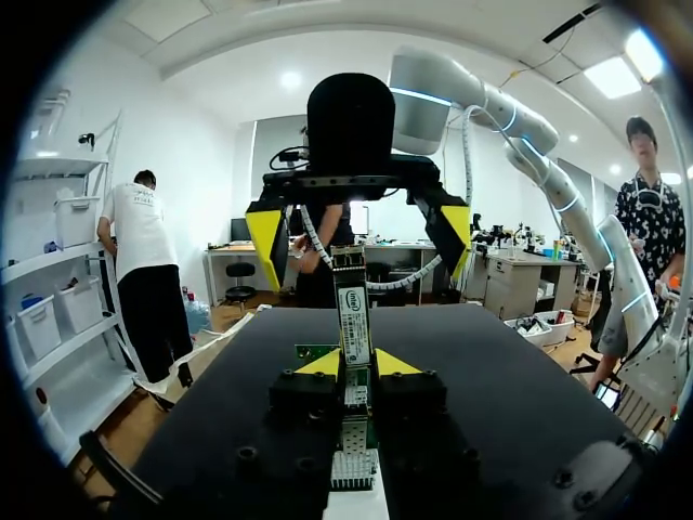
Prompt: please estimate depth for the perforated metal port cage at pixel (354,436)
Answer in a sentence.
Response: Relative to the camera, the perforated metal port cage at pixel (354,436) sits at a depth of 11.1 cm.

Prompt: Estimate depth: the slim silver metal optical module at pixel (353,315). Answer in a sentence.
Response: Along the camera's viewing axis, the slim silver metal optical module at pixel (353,315) is 10.3 cm out.

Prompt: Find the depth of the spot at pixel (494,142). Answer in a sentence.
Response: The spot at pixel (494,142) is at a depth of 250.6 cm.

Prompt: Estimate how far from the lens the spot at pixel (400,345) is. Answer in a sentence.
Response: The spot at pixel (400,345) has a depth from the camera of 45.8 cm.

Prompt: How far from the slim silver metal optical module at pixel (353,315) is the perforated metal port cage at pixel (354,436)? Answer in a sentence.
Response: A string stretched from the perforated metal port cage at pixel (354,436) to the slim silver metal optical module at pixel (353,315) would measure 8.1 cm.

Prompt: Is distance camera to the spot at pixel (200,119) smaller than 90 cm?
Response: No.

